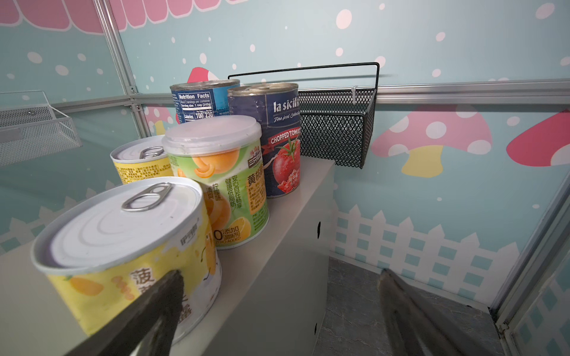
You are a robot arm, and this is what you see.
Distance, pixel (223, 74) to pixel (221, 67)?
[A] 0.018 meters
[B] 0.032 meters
A
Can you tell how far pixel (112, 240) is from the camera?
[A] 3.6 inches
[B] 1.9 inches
A
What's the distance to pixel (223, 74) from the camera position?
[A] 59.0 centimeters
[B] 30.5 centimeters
A
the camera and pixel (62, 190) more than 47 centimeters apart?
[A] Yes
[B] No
A
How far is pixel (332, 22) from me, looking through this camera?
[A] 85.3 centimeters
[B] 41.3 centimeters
B
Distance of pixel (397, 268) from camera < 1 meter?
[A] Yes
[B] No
A
